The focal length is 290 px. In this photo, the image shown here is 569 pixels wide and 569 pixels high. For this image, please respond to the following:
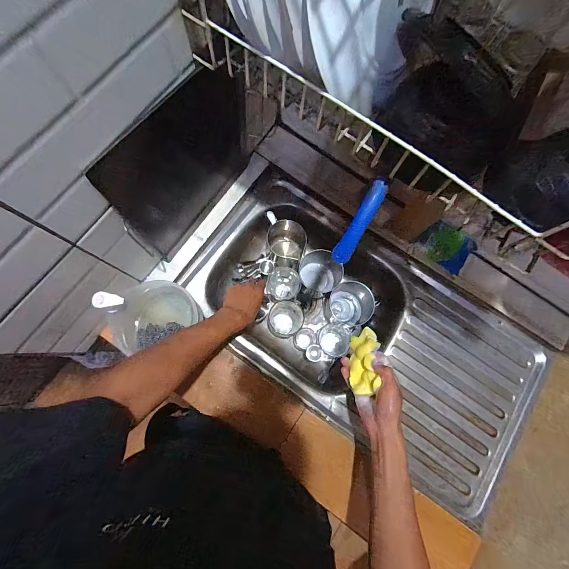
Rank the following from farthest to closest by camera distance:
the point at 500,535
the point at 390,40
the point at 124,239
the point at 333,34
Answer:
the point at 500,535 → the point at 124,239 → the point at 390,40 → the point at 333,34

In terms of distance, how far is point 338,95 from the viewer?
0.979ft

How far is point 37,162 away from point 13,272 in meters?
0.132

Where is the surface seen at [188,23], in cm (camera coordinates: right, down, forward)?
(-11.3, -30.8, 33.7)

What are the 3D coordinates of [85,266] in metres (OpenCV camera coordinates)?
(-0.293, -0.027, 0.422)

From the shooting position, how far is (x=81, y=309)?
469mm

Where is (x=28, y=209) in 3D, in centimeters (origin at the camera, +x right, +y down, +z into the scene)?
(-26.7, -7.8, 29.9)

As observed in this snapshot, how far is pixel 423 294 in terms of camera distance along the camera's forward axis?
0.643 metres

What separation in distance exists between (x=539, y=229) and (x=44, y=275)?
559 millimetres

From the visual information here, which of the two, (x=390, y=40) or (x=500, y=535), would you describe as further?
(x=500, y=535)

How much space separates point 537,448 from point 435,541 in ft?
0.907

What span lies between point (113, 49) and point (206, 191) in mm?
330

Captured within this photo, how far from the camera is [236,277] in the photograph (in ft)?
2.356

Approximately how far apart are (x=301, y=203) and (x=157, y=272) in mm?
361

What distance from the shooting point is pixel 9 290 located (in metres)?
0.334

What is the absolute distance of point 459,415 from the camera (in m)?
0.590

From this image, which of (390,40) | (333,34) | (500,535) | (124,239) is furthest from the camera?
(500,535)

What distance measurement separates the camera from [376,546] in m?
0.378

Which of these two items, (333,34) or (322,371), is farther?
(322,371)

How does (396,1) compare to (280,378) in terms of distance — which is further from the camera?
(280,378)

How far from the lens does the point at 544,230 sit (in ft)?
0.883

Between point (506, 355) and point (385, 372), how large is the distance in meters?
0.358

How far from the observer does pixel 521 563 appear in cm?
52.3
